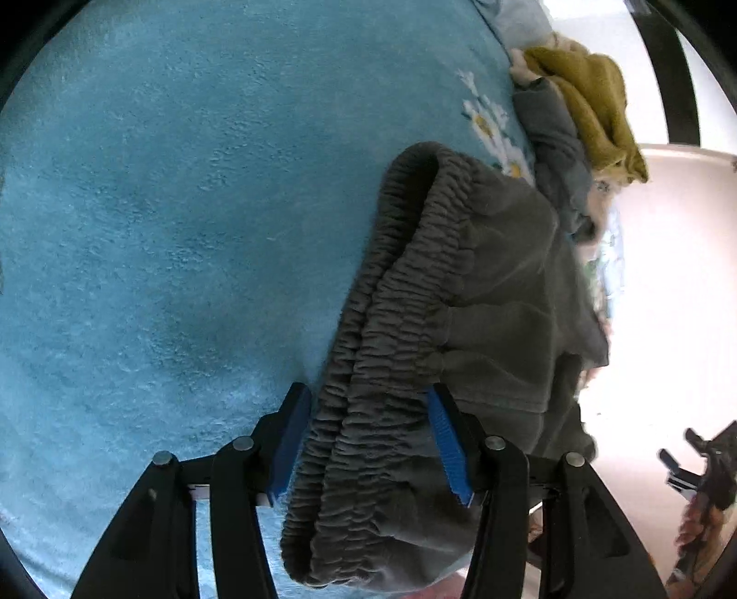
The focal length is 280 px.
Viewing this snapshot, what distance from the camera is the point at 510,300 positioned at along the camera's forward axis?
138 mm

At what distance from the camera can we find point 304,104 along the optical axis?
0.314 feet

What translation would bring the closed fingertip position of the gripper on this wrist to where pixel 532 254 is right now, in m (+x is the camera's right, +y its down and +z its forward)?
(0.095, -0.070, 0.010)

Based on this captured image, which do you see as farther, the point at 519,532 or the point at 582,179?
the point at 582,179

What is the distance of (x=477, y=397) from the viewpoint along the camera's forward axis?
12.0 centimetres

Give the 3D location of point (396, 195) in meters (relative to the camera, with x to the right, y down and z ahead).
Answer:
(0.014, -0.057, 0.125)

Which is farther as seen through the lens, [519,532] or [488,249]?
[488,249]

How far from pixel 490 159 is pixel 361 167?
0.135 m

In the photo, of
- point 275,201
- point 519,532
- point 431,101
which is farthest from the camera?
point 431,101

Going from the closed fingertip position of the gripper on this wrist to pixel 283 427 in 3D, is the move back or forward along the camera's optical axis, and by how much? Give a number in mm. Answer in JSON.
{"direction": "back", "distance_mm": 49}

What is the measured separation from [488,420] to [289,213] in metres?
0.126

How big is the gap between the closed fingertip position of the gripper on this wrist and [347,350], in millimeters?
27

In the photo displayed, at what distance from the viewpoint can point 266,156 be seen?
0.299ft

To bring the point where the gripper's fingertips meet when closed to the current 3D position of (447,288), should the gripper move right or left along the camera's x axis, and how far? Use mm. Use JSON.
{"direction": "right", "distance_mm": 36}

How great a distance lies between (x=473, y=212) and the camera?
12.9 cm

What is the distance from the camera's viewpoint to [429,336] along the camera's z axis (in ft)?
0.388

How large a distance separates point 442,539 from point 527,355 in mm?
105

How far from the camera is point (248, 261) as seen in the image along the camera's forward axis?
0.305ft

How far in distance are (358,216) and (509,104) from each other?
25.1cm

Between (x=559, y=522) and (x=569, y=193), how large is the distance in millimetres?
311

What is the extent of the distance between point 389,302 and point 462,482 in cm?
7.3

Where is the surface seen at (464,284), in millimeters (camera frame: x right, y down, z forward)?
(46, -15, 128)

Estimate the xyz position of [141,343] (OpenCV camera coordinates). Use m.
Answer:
(-0.075, 0.009, 0.072)

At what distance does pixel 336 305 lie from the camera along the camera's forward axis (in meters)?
0.116

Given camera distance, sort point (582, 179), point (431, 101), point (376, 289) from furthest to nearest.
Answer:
point (582, 179)
point (431, 101)
point (376, 289)

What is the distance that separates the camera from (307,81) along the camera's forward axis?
0.309 feet

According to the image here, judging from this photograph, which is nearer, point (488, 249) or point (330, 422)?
point (330, 422)
